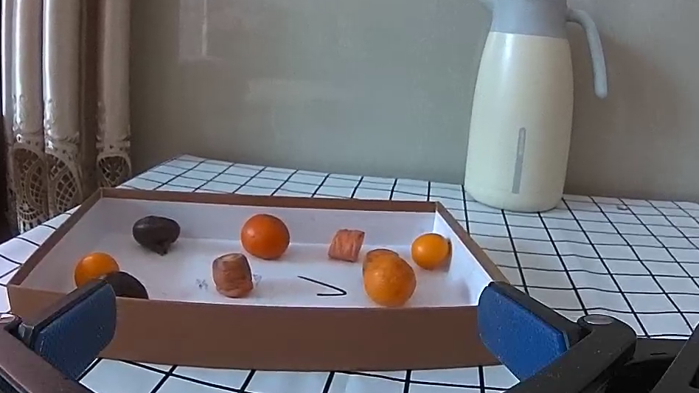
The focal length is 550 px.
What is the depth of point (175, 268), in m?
0.462
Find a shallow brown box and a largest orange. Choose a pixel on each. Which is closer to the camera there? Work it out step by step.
Shallow brown box: pixel (285, 343), depth ~ 32.5 cm
Largest orange: pixel (388, 281), depth ~ 40.2 cm
Depths: 32.5 < 40.2
Closer to the camera: shallow brown box
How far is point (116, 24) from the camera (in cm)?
79.7
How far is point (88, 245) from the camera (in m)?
0.461
